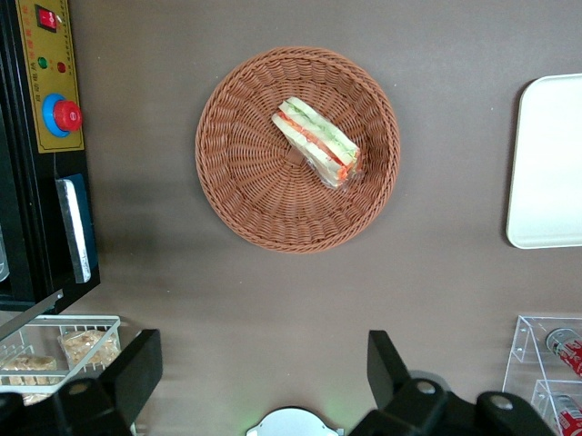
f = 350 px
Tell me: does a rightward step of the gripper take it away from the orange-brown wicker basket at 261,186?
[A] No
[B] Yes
B

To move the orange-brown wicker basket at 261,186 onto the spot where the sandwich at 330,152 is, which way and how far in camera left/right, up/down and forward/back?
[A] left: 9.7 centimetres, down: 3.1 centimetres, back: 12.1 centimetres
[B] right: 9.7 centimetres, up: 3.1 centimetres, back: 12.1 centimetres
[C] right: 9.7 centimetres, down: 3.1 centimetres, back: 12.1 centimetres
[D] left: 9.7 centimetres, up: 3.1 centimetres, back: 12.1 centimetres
B

